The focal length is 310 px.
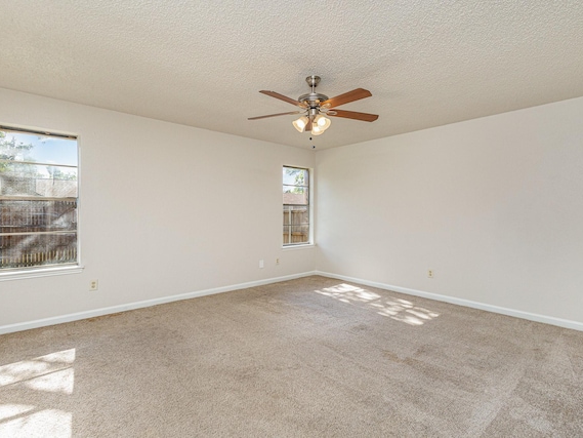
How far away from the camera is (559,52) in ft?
7.66

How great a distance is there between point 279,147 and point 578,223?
14.0ft

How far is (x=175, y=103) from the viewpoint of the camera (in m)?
3.56

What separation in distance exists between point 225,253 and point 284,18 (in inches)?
142

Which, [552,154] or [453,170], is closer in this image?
[552,154]

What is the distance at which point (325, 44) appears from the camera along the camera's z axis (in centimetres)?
229

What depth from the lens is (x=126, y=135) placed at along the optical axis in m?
4.00

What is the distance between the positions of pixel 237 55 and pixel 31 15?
1322 millimetres

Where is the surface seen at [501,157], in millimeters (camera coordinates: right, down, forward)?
(2605, -763, 3796)

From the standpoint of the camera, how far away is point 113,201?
3.91 m

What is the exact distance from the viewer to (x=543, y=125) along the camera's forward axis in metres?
3.47

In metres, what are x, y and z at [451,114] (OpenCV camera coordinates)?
(1.99, -1.30, 3.82)

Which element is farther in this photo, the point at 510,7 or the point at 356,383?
the point at 356,383

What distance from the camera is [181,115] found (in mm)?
4013

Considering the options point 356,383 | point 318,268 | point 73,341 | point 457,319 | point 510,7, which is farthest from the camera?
point 318,268

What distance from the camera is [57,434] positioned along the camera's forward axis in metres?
1.80

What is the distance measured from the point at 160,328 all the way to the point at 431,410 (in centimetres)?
271

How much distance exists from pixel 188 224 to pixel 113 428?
9.80 feet

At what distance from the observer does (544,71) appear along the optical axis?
8.67ft

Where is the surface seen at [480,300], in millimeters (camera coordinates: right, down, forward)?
(2477, 1061, 4028)

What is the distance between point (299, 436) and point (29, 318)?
329 centimetres

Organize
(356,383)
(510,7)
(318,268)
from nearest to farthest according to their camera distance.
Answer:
(510,7) → (356,383) → (318,268)

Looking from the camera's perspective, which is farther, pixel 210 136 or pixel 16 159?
pixel 210 136
